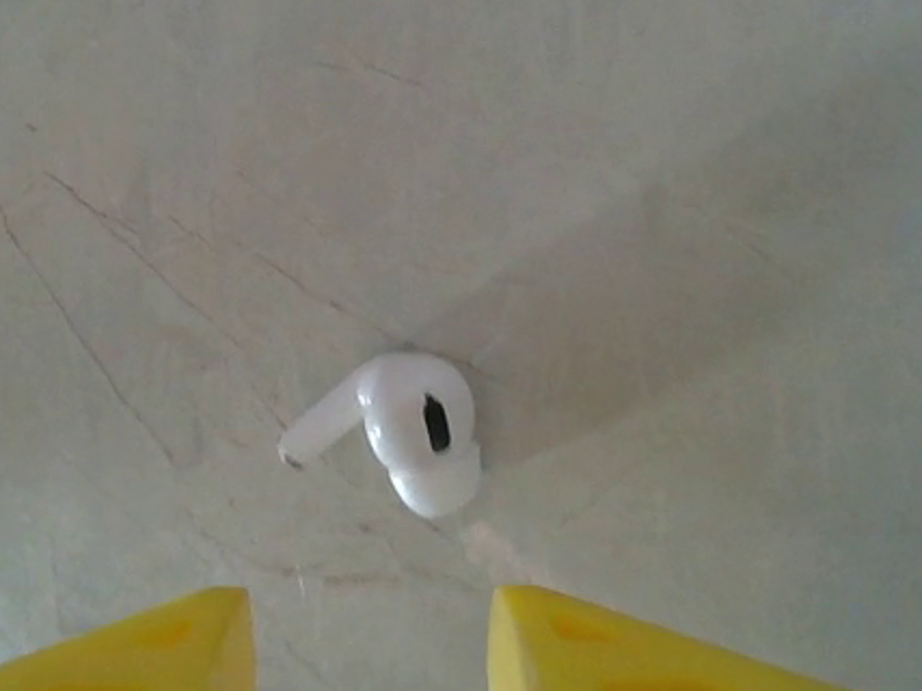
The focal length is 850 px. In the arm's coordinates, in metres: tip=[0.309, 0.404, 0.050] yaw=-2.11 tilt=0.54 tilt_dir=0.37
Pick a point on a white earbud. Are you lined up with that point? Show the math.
White earbud: pixel (411, 396)
Where the gripper would land: (472, 517)
Offset right in the image ≈ -0.004 m
Offset up in the image ≈ 0.021 m
Image right, in the arm's axes = (cos(yaw), sin(yaw)) = (cos(-2.11), sin(-2.11)) = (-0.513, -0.858)
Image up, in the arm's axes = (-sin(yaw), cos(yaw)) = (0.858, -0.513)
Move = offset right × image right + offset up × image up = -0.004 × (-0.513, -0.858) + 0.021 × (0.858, -0.513) = (0.020, -0.007) m
Goal = tip + move = (0.309, 0.404) + (0.020, -0.007) = (0.329, 0.397) m
Length of the move = √(0.020² + (-0.007)²) = 0.021 m
Lined up (within 0.02 m)? 0.021 ≥ 0.02, so no
